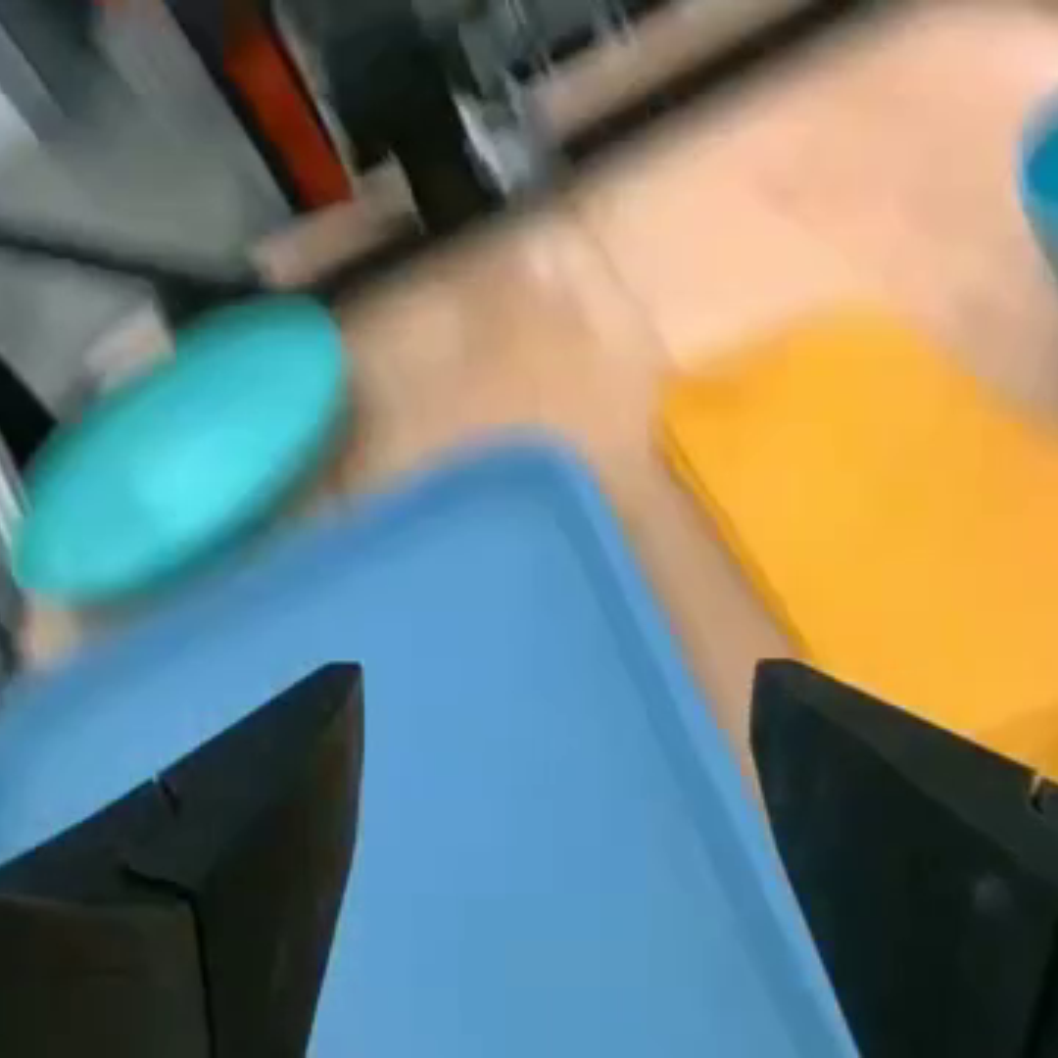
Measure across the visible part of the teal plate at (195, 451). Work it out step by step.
Real size ≈ 24.6 cm
Edges: (22, 587), (335, 334)
Apparent size = sqrt((335 - 22)^2 + (587 - 334)^2) = 402 px
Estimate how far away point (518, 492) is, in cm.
46.3
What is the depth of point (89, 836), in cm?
6.5
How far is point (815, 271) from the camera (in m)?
0.479
